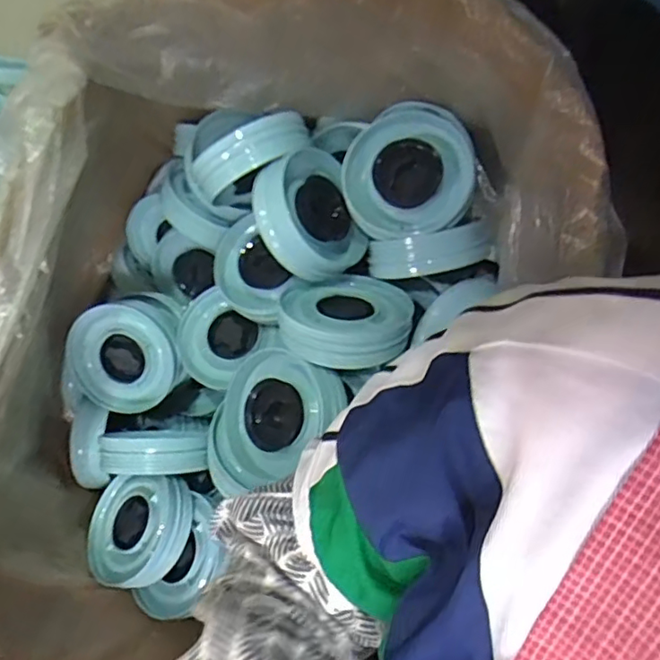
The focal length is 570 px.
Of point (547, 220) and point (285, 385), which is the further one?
point (285, 385)

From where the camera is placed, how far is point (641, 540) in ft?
0.549

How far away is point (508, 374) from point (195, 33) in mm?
509

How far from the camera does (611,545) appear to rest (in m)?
0.171

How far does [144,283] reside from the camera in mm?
821

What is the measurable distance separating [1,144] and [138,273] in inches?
13.34

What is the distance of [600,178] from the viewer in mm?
451

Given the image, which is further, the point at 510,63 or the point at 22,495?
the point at 22,495

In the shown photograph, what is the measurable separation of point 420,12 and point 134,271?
0.523 metres

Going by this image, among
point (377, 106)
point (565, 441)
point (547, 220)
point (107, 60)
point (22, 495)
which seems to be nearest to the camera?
point (565, 441)

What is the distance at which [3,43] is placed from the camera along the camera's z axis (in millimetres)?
1275

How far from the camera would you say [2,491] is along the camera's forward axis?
0.547m

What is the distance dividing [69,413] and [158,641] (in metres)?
0.313

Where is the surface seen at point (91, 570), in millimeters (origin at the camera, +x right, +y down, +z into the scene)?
(-272, 275, 655)

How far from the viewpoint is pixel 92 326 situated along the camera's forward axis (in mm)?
683

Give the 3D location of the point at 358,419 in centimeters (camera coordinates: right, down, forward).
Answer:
(1.2, 3.9, 25.1)

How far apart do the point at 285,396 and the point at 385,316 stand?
0.128m

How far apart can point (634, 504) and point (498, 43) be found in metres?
0.452

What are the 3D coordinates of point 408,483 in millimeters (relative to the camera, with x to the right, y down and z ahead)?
(28, 55, 204)

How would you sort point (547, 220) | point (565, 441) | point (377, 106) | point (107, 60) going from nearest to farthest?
point (565, 441)
point (547, 220)
point (107, 60)
point (377, 106)

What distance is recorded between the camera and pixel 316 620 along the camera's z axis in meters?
0.309

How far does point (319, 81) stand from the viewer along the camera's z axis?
659 millimetres
